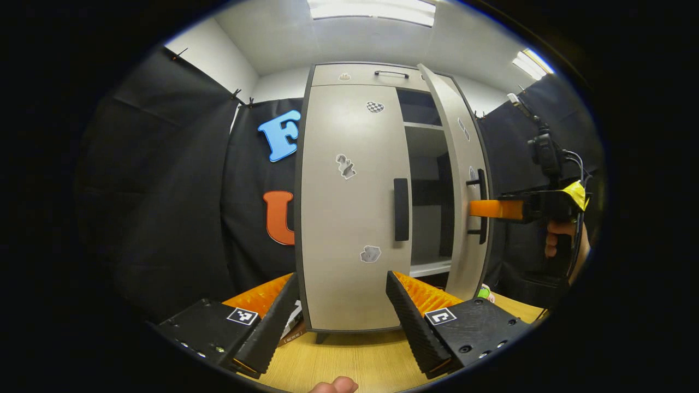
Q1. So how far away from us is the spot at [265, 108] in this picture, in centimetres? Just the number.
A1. 87.6

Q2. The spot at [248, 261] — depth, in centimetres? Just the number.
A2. 74.4

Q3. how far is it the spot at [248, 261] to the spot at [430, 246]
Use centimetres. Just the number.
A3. 87.5

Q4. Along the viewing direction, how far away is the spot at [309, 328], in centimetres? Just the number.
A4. 33.8

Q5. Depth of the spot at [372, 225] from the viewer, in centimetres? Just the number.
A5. 36.5

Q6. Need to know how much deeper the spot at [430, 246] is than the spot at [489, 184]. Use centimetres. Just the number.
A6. 29.1

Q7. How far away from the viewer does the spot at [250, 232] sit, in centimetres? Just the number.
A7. 76.3

